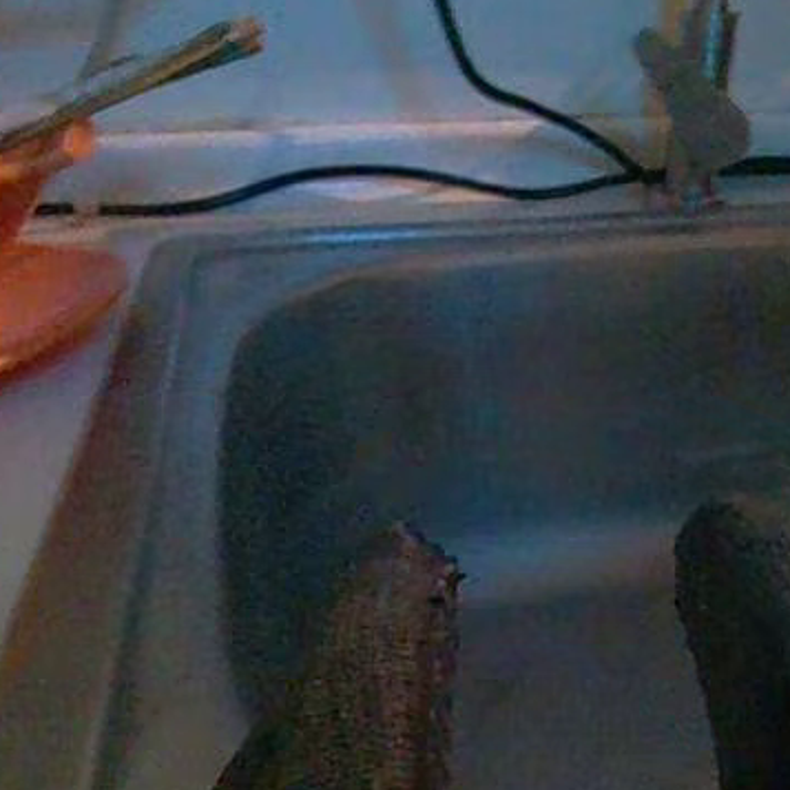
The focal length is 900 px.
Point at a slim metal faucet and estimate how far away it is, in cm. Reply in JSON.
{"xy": [687, 71], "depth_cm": 39.6}
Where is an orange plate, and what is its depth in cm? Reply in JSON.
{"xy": [43, 297], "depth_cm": 29.4}
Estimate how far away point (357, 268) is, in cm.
38.2
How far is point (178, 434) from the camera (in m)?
0.249
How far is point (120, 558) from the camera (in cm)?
19.9
